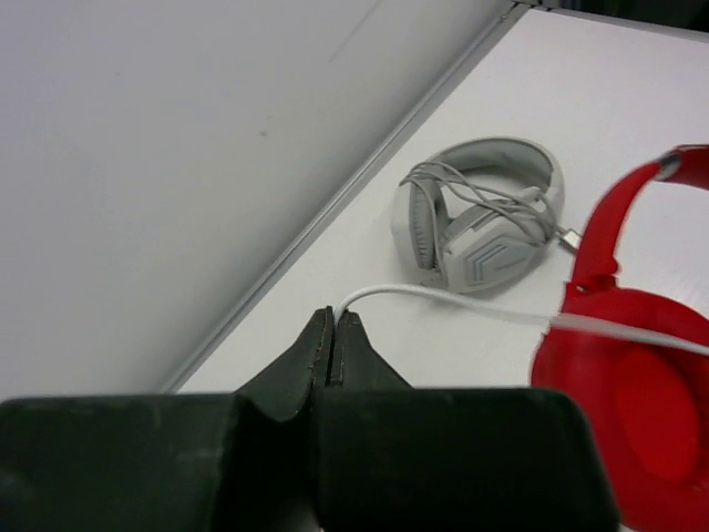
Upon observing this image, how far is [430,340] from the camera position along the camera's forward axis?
0.494 metres

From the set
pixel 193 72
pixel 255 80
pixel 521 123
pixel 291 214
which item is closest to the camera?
pixel 193 72

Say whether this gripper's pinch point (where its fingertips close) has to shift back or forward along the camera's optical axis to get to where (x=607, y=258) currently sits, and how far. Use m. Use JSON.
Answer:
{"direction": "forward", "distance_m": 0.045}

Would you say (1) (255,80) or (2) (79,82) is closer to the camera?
(2) (79,82)

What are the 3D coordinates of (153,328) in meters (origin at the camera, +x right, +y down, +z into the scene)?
(-0.280, 0.085, 0.589)

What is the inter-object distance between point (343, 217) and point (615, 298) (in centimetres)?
47.4

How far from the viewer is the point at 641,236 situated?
0.457 m

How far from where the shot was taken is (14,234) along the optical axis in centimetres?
42.8

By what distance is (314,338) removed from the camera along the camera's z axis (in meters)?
0.114

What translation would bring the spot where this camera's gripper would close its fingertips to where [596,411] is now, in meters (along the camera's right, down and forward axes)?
(0.092, 0.034, 0.006)

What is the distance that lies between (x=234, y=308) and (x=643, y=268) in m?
0.516

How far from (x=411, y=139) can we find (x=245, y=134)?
0.245 meters

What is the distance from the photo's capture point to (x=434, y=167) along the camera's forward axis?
53.1 cm

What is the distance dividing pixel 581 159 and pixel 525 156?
2.99 inches

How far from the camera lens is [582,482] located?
3.0 centimetres

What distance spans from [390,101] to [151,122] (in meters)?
0.357

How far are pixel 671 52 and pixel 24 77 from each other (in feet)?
2.348

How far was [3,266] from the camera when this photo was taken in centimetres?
43.5

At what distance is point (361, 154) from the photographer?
2.240 ft

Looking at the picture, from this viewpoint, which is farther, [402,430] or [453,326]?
[453,326]

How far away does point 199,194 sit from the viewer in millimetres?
539

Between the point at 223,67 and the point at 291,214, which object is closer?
the point at 223,67

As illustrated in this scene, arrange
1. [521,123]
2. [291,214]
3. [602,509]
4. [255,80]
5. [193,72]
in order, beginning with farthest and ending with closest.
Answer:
[291,214], [521,123], [255,80], [193,72], [602,509]

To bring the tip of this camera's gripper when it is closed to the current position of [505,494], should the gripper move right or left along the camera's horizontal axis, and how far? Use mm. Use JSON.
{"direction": "right", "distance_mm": 17}

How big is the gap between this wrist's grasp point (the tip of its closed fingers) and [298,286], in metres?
0.455

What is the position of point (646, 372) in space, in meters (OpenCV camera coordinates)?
(0.113, 0.042, 0.169)

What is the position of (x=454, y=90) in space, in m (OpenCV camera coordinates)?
(0.146, -0.267, 0.656)
